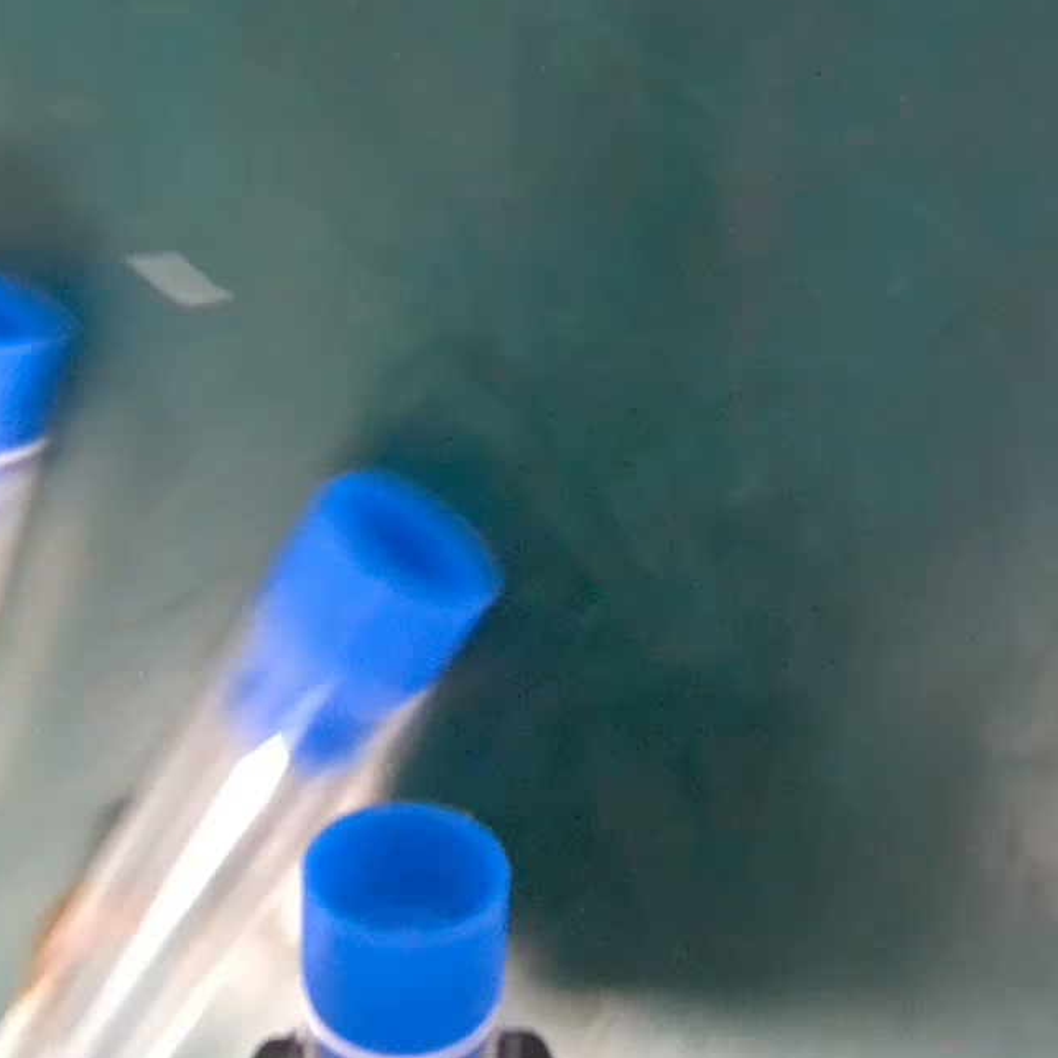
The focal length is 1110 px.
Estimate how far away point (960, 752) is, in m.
0.093
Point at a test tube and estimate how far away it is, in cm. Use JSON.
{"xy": [385, 578], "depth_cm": 9.2}
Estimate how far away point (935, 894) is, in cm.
9.7
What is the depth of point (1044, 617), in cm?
8.9
